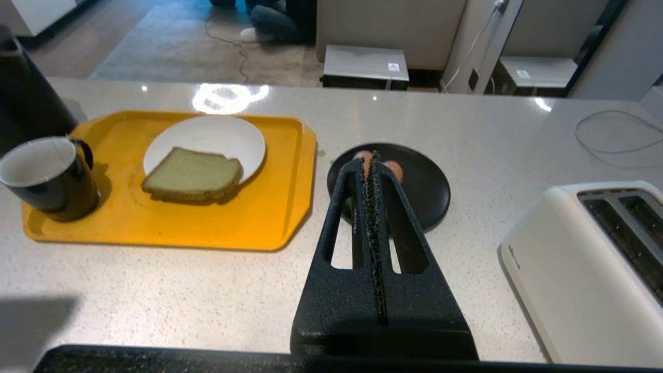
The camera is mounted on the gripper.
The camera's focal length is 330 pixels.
To shift the view from the mug toward the white toaster, should the camera pan right or left?
Right.
After rotating the image a quarter turn to the right, would the white toaster sit above or below the mug?
Below.
